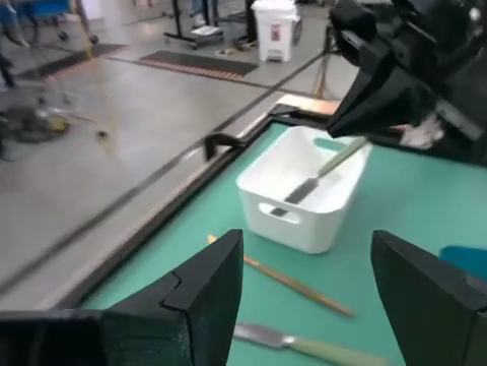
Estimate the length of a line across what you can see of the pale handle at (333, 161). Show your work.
Actual span ≈ 9.3 cm
Endpoints: (317, 175), (365, 138)
Span in pixels = √((365 - 317)² + (175 - 138)²) = 61 px
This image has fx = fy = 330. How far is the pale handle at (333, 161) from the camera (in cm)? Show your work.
Depth = focal length × actual span / span in pixels = 330 × 9.3 / 61 = 50.3 cm
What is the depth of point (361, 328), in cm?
33.9
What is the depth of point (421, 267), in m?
0.077
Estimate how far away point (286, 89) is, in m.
3.063
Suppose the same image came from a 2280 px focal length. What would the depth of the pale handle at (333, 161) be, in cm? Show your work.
Depth = focal length × actual span / span in pixels = 2280 × 9.3 / 61 = 347.6 cm
